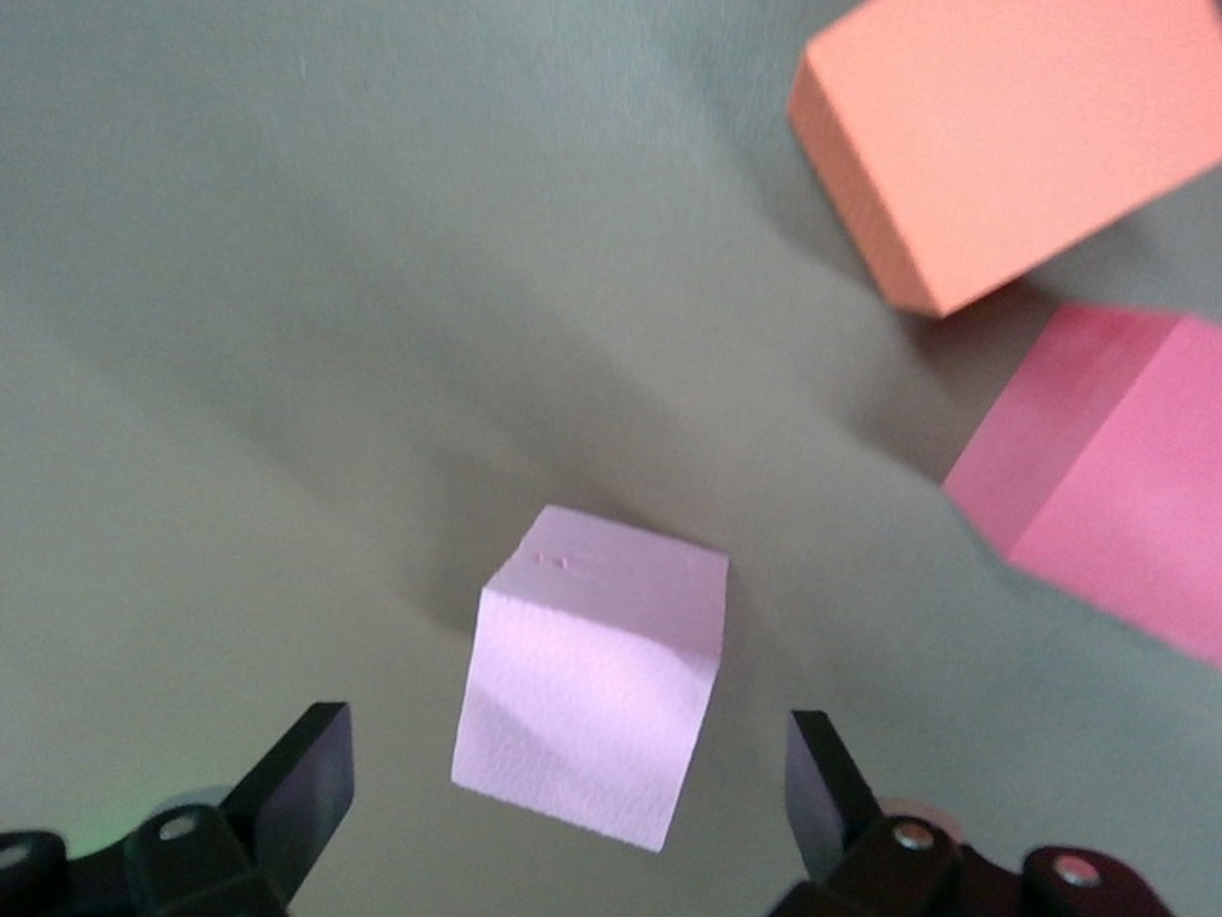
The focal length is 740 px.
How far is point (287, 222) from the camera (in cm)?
23.1
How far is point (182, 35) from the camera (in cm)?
22.2
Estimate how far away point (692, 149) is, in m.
0.205
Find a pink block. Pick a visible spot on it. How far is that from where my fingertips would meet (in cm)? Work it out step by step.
Where the fingertips would meet: pixel (570, 746), depth ≈ 16.4 cm
Pink block: pixel (596, 698), depth ≈ 18.0 cm
Forward = object depth - fingertip depth = 18.0 - 16.4 = 1.6 cm
Right of the fingertips ≈ 0.5 cm
Down from the fingertips ≈ -0.6 cm
Straight-line distance = √(forward² + right² + down²) = √(1.6² + 0.5² + (-0.6)²) = 1.8 cm
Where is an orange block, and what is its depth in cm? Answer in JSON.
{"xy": [1012, 134], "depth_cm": 13.9}
